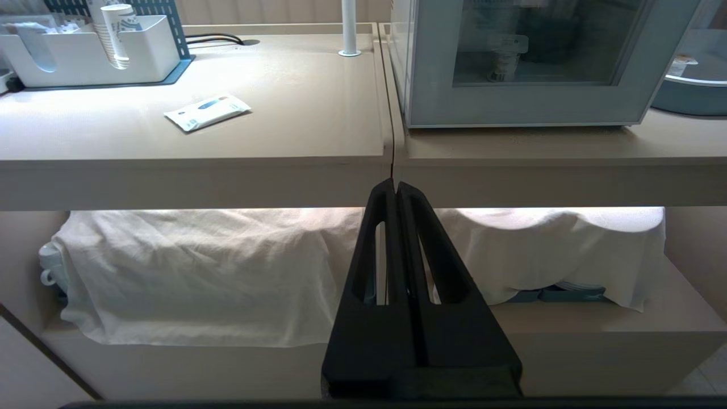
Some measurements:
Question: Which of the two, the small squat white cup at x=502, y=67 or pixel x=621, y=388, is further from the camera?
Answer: Pixel x=621, y=388 is further.

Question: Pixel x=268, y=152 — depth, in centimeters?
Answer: The camera is 55.3 centimeters from pixel x=268, y=152.

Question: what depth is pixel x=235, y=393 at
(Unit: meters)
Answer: I'd say 1.028 meters.

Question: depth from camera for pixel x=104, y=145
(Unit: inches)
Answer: Roughly 22.6 inches from the viewpoint.

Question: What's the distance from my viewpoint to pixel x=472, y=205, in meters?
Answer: It's roughly 0.599 meters from the lens.

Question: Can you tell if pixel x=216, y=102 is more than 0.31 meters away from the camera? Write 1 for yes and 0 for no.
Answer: 1

